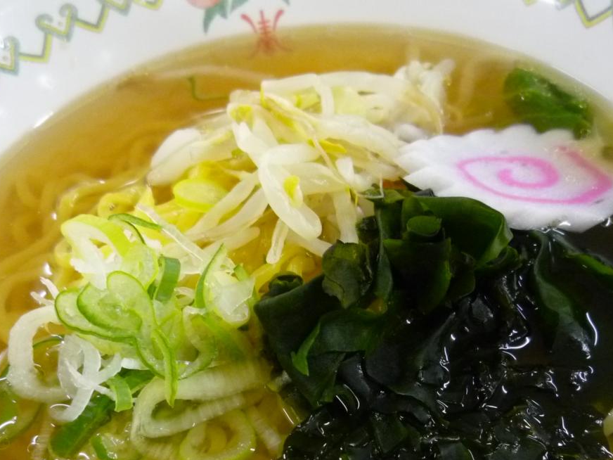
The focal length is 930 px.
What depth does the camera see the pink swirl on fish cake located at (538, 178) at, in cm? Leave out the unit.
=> 20.4
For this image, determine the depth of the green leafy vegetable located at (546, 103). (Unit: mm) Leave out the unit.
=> 224
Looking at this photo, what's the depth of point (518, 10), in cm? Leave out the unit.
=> 23.2
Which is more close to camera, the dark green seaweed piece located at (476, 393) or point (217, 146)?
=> dark green seaweed piece located at (476, 393)
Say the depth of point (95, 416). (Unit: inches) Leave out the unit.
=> 6.7
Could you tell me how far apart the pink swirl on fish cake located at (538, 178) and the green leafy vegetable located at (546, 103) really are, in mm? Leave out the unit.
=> 30
